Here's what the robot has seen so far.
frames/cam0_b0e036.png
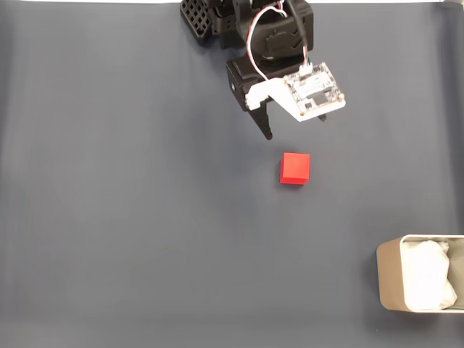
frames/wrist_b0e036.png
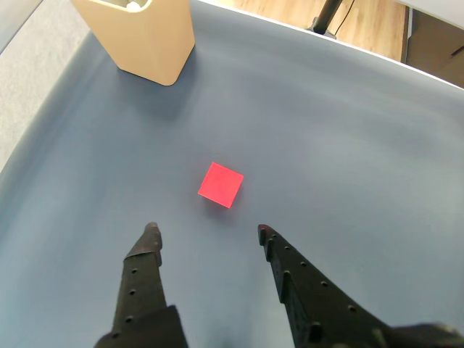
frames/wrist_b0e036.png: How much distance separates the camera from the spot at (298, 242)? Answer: Roughly 22.8 cm.
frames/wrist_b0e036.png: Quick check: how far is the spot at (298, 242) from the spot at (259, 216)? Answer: Approximately 5.9 cm.
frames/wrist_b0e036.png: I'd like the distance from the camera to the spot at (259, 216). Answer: 23.3 cm.
